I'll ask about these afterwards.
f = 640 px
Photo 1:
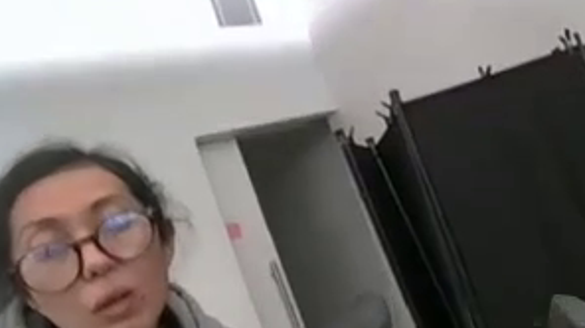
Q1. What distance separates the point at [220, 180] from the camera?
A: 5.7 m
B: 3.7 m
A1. B

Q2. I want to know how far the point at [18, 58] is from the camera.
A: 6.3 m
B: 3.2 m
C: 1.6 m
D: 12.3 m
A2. B

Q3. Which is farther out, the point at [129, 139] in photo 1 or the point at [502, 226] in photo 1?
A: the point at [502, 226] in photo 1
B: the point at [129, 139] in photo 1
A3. B

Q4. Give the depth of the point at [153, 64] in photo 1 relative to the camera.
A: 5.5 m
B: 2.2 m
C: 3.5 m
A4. C

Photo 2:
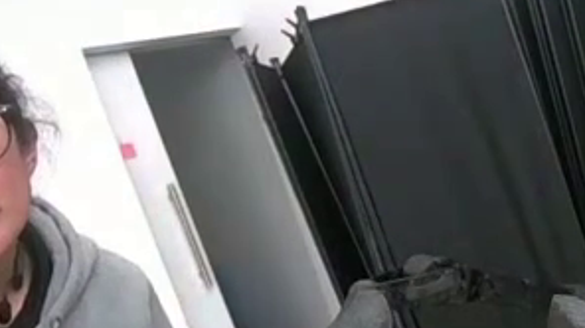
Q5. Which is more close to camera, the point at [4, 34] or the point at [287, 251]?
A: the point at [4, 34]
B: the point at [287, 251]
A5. A

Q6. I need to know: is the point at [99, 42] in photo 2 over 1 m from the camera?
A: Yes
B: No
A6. A

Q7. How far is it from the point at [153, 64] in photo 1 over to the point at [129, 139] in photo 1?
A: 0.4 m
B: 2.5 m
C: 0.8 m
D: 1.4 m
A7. A

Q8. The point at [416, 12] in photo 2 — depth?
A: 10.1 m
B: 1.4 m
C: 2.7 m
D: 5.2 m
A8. C

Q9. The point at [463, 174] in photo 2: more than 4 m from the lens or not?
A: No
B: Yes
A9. A

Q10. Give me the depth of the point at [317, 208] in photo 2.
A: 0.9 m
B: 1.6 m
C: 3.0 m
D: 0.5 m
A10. C

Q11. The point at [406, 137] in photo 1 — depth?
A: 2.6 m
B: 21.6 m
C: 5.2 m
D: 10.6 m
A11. A

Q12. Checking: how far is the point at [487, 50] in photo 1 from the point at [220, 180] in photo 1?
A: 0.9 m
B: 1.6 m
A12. B

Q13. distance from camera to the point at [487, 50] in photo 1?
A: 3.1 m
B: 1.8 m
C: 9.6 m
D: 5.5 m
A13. A

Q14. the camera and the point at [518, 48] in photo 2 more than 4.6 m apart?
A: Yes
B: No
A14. B

